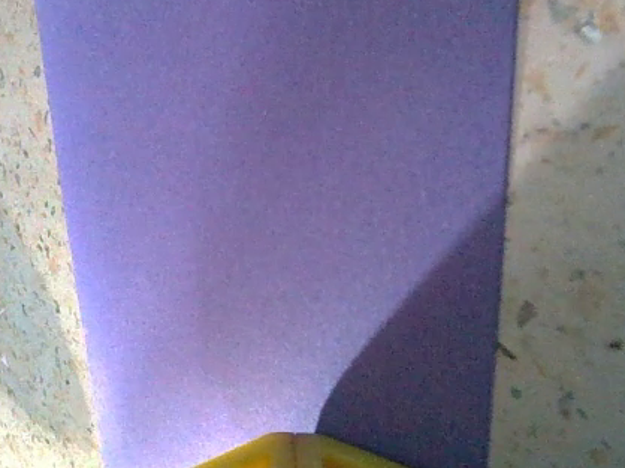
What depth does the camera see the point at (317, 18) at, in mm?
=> 75
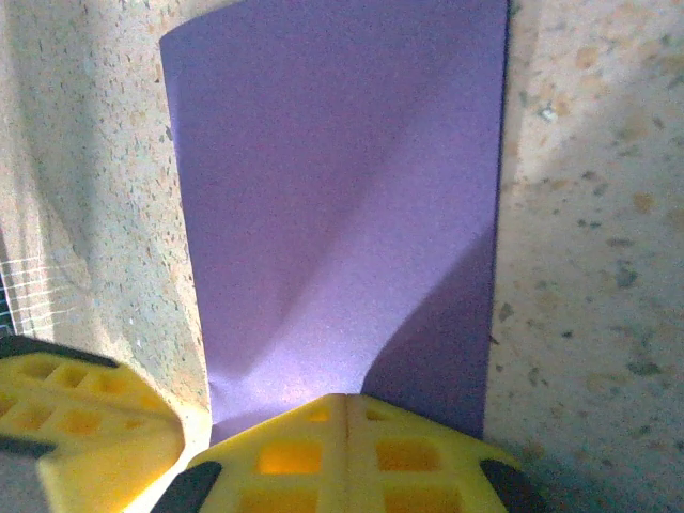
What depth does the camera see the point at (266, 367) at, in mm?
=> 116
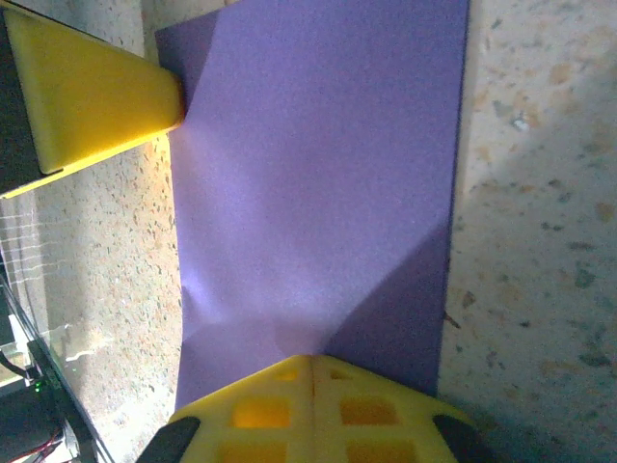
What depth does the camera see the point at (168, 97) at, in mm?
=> 106
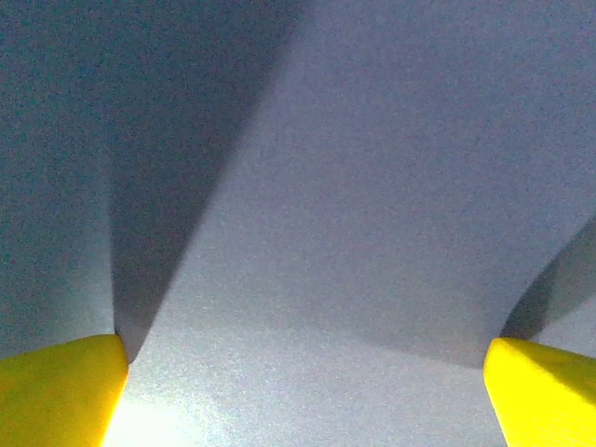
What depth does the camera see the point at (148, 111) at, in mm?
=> 71
